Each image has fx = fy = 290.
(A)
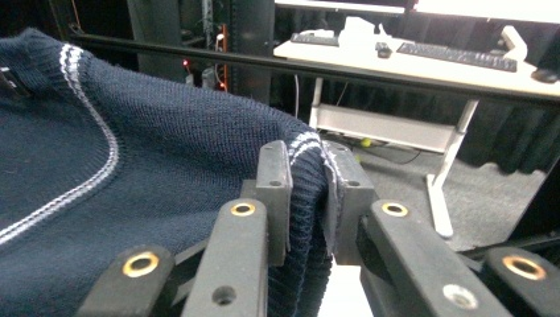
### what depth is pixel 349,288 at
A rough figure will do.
Roughly 0.35 m.

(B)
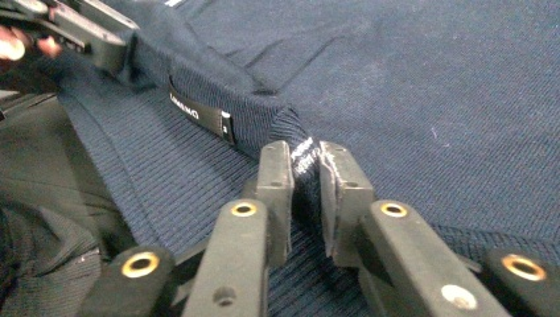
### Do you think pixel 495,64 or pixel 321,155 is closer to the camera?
Going with pixel 321,155.

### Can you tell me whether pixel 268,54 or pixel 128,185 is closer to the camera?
Looks like pixel 128,185.

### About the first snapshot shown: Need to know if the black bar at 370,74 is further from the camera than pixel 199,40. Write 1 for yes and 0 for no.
0

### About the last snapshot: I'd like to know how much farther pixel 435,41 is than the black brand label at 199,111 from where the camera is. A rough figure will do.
Pixel 435,41 is 0.04 m farther back.

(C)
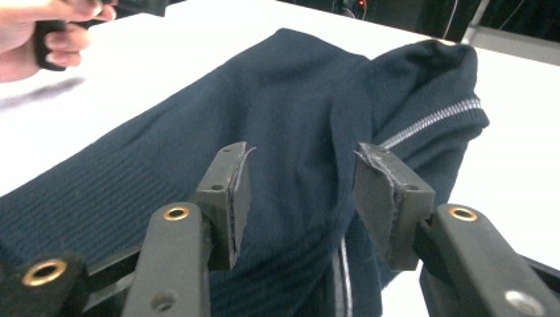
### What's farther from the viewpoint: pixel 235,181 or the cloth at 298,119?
The more distant is the cloth at 298,119.

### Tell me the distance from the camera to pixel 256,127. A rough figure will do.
The depth is 0.24 m.

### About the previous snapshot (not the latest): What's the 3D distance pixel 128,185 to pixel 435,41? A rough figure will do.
Somewhere around 0.22 m.

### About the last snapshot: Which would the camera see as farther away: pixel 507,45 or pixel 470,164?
Pixel 507,45 lies farther out.

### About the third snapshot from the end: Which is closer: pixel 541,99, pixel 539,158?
It looks like pixel 541,99 is nearer.

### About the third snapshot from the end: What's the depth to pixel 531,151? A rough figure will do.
Roughly 1.65 m from the viewpoint.

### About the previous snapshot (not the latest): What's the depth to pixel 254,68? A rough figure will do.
Maybe 0.21 m.

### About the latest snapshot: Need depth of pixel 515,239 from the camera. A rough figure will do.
0.19 m or so.

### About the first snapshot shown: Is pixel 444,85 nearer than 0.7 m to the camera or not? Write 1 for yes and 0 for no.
0

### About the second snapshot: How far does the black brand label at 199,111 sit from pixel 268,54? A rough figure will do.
That's roughly 0.08 m.

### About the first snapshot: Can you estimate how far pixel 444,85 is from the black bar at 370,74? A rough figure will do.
About 0.22 m.

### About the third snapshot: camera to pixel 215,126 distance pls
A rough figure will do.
Approximately 0.22 m.

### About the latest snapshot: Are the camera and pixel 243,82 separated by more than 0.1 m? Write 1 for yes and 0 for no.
1

